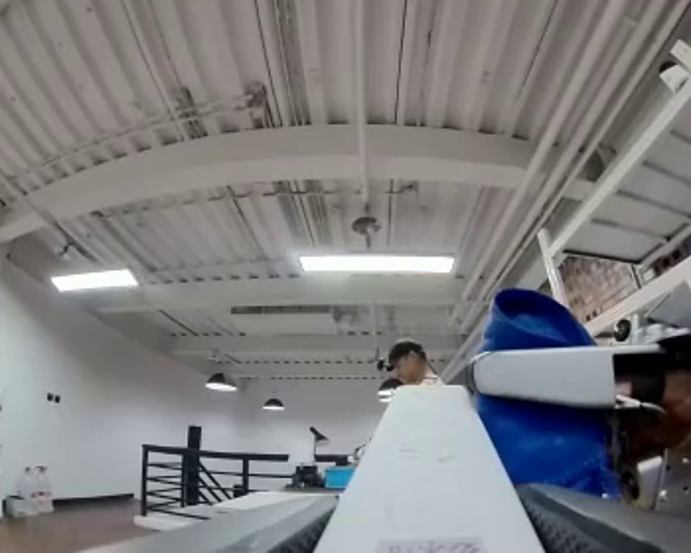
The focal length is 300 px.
1. between the strip at (431, 530) and the blue cloth at (551, 413) which is further from camera
the blue cloth
2. Could you work out the distance between the strip at (431, 530) and the blue cloth at (551, 413)? Roughly is fine.
10 centimeters
3. What's the distance to the surface at (139, 401) from the camera position? Roughly is fine.
336 centimeters
4. So how far away from us is the surface at (251, 338) in this picture? Roughly is fine.
403 centimeters
5. I need to know if the surface at (154, 500) is closer than 160 centimeters to the camera. Yes or no?
no
6. From the camera's viewpoint, is the surface at (474, 297) closer in than the surface at (139, 354)? Yes or no?
yes
